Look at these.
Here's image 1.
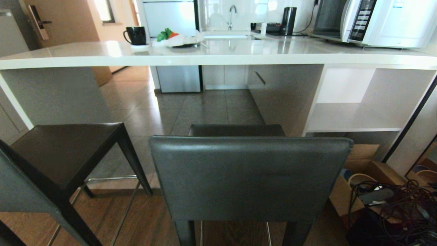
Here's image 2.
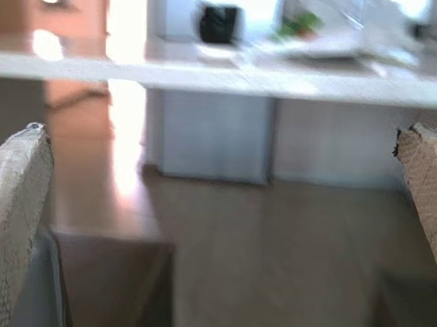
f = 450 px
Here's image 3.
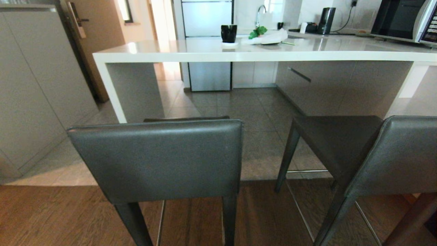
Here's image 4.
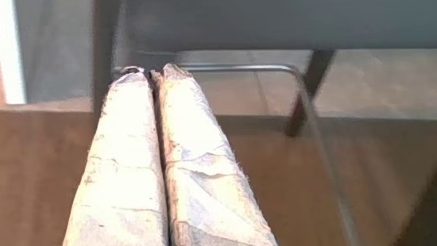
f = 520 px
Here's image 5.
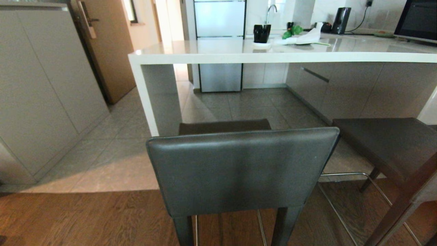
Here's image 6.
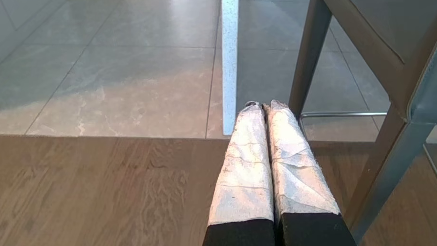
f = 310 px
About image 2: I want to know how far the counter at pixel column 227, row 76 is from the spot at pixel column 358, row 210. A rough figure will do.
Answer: around 1.8 m
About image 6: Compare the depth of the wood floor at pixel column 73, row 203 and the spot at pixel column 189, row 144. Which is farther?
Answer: the spot at pixel column 189, row 144
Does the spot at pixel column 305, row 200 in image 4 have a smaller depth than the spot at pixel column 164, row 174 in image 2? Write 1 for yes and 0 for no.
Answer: 1
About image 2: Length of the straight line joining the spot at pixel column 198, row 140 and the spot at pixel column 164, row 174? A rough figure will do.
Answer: around 0.3 m
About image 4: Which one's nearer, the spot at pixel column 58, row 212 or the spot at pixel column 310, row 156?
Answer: the spot at pixel column 58, row 212
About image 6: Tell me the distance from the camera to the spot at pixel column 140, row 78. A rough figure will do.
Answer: around 1.3 m
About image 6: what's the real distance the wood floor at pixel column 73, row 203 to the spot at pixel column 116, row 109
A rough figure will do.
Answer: around 0.4 m
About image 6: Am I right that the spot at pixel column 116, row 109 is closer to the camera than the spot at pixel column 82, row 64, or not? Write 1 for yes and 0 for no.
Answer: 1
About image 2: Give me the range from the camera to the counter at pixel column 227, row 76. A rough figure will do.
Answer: around 0.7 m
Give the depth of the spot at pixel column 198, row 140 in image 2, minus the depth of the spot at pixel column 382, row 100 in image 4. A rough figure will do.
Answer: 1.3 m
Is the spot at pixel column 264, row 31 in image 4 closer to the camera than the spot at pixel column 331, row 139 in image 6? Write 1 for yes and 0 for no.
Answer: 1
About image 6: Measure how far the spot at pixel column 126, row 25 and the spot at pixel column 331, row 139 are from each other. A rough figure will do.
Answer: around 1.2 m
